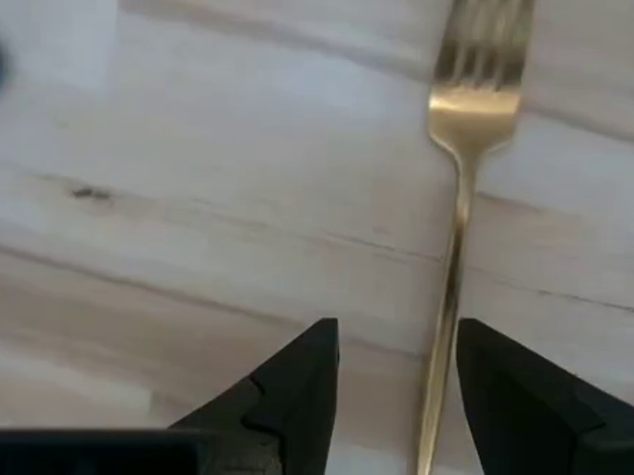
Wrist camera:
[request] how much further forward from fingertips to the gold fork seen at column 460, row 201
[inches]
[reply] 1.4 inches along the approach axis.
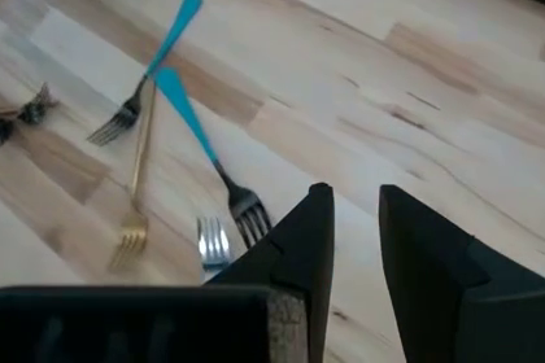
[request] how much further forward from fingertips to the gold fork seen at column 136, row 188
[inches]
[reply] 8.9 inches along the approach axis.
